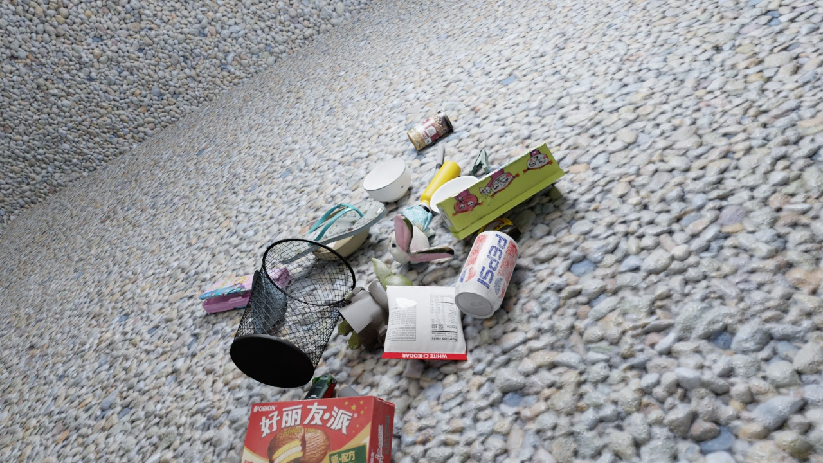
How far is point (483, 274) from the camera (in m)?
0.930
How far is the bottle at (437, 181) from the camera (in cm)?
126.9
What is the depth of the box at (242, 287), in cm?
134.7
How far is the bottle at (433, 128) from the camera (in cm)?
148.3
